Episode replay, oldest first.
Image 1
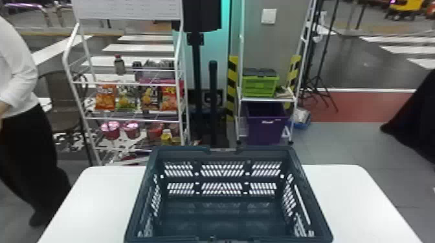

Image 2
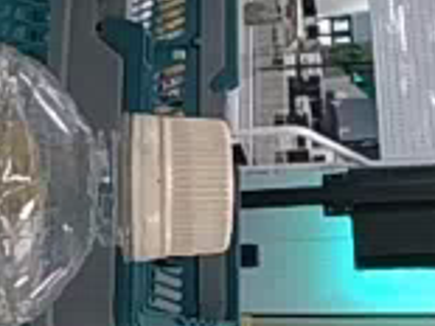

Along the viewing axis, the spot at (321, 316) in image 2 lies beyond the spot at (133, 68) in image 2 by 192 cm.
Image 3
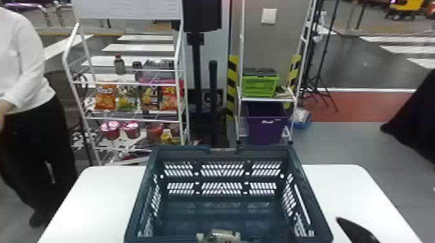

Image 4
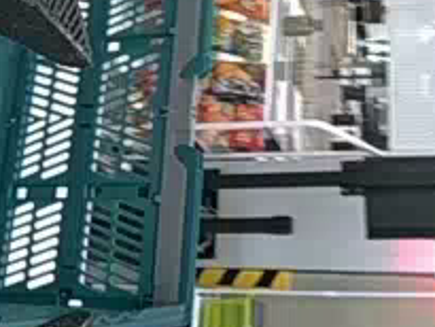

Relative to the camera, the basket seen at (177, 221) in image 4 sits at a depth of 48 cm.
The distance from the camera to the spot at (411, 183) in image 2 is 154 cm.
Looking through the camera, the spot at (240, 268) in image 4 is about 225 cm away.
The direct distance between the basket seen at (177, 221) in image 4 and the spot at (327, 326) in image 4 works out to 177 cm.
